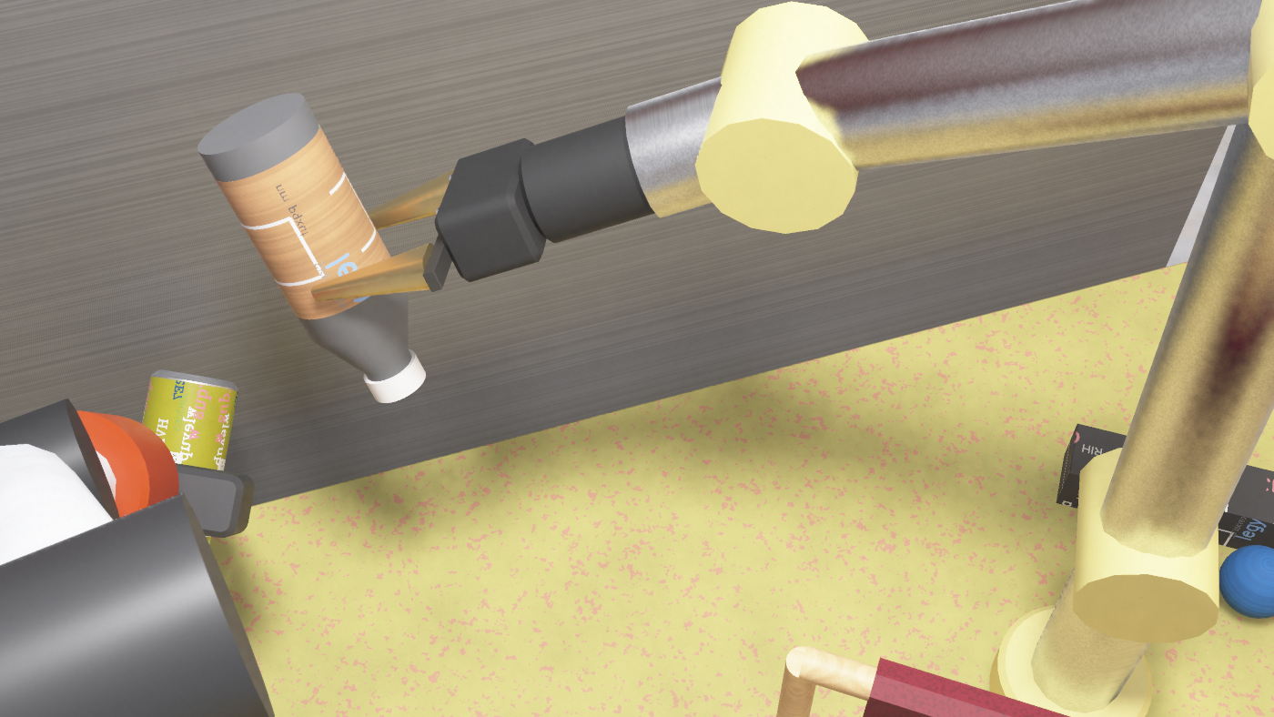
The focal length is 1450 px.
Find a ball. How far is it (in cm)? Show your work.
Position in the image: (1248, 580)
Edges: (1246, 546), (1246, 615)
Apparent span = 615 - 546 = 69 px
Real span ~ 4.4 cm
Distance = focal length * real span / apparent span = 1450 * 4.4 / 69 = 92.5 cm
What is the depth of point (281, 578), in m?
0.974
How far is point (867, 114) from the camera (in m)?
0.603
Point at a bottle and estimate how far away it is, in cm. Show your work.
Position in the image: (312, 235)
Edges: (242, 109), (409, 394)
Apparent span = sqrt((409 - 242)**2 + (394 - 109)**2) = 330 px
Real span ~ 16.6 cm
Distance = focal length * real span / apparent span = 1450 * 16.6 / 330 = 72.9 cm
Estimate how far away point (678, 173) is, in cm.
65.6
